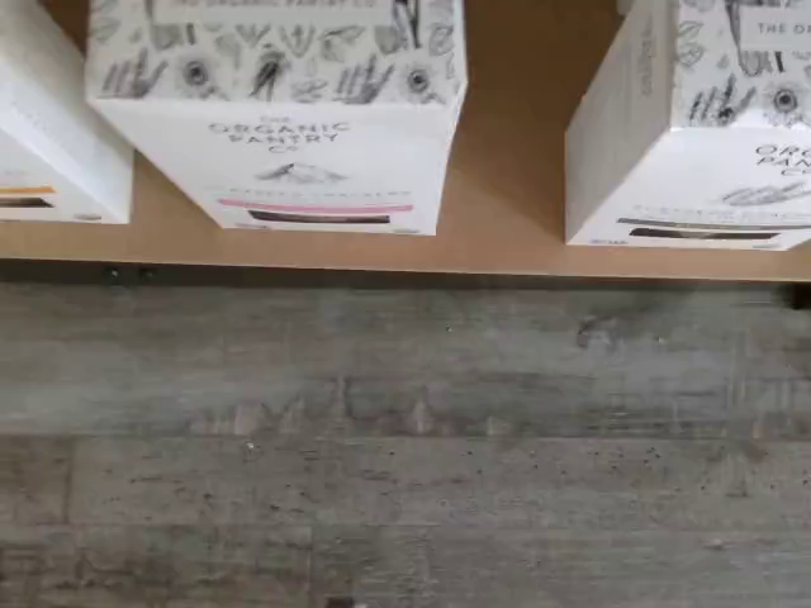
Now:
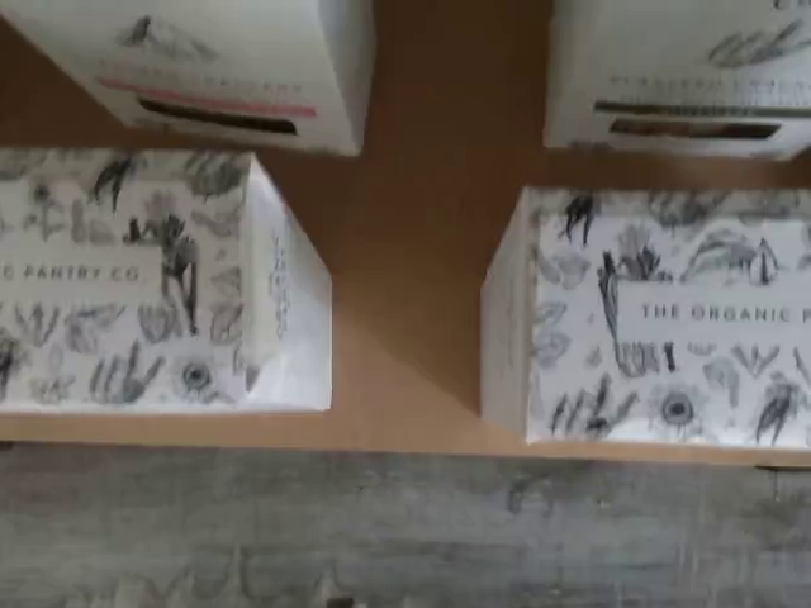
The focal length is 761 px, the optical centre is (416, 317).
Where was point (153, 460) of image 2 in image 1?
[266, 303]
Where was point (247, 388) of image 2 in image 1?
[454, 92]
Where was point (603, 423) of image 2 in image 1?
[730, 112]
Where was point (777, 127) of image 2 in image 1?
out of view
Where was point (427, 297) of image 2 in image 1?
[518, 141]
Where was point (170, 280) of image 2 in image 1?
[398, 6]
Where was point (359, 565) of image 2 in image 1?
[447, 392]
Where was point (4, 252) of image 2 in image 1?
out of view
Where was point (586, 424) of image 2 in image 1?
[717, 113]
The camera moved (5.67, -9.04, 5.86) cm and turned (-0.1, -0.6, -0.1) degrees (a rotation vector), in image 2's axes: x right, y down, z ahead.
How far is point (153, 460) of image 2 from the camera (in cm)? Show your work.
Same point in image 1: (266, 303)
Lens distortion: small
Corrected for the turn = (266, 303) rotated by (0.1, 0.6, 0.1) degrees = (274, 301)
Disparity in y = 301 - 460 = -159 px
Pixels from centre = 301 - 317 = -16 px
Depth = (focal length · move down - pixels from centre · move ahead) / disparity = (761 · (-9.04) - (-16) · 5.86) / (-159) = (-6879.44 - (-93.76)) / (-159) = -6785.68 / (-159) = 42.7 cm
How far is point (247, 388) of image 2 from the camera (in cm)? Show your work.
Same point in image 1: (454, 92)
Lens distortion: small
Corrected for the turn = (454, 92) rotated by (0.1, 0.6, 0.1) degrees = (462, 90)
Disparity in y = 90 - 388 = -298 px
Pixels from centre = 90 - 317 = -227 px
Depth = (focal length · move down - pixels from centre · move ahead) / disparity = (761 · (-9.04) - (-227) · 5.86) / (-298) = (-6879.44 - (-1330.22)) / (-298) = -5549.22 / (-298) = 18.6 cm
